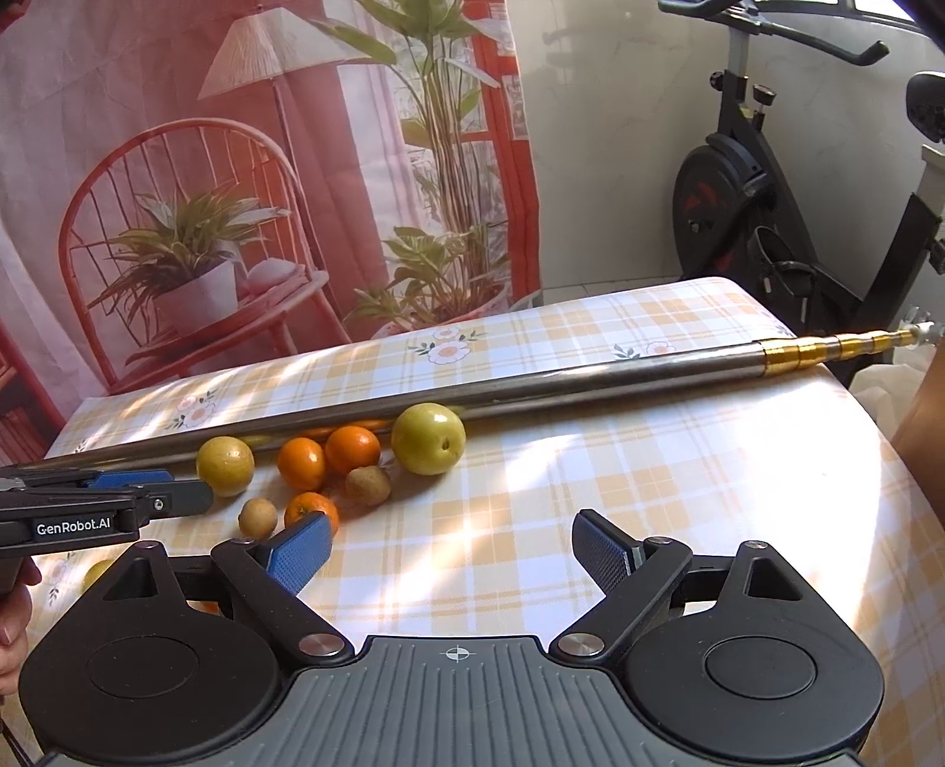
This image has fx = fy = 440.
**For my lab report, what is the width of the smooth green fruit at (429, 438)? (in cm) No need to be exact. Use a full sentence.**
The estimated width of the smooth green fruit at (429, 438) is 5 cm.

